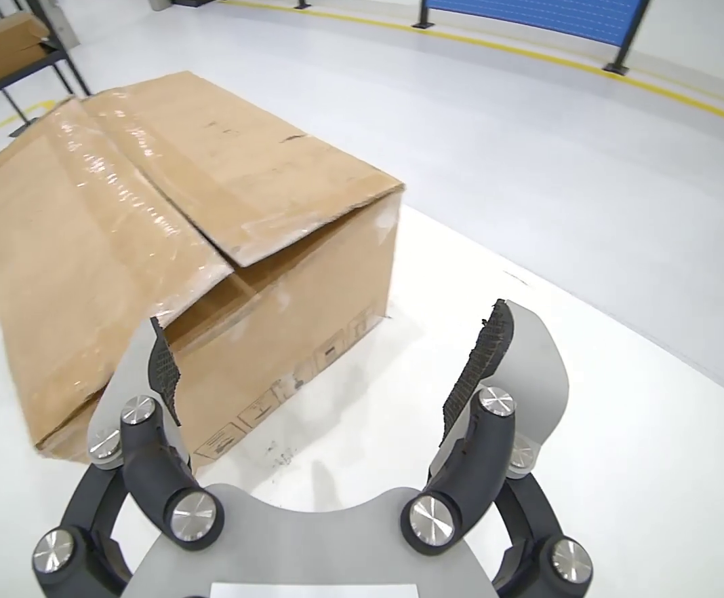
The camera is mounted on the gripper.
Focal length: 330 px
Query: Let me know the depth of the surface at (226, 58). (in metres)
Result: 2.33 m
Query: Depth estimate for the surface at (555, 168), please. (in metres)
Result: 1.50 m
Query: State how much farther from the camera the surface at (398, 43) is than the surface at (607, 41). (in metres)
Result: 0.35 m
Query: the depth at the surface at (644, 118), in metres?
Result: 1.76 m
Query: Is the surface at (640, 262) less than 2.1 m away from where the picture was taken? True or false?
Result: true
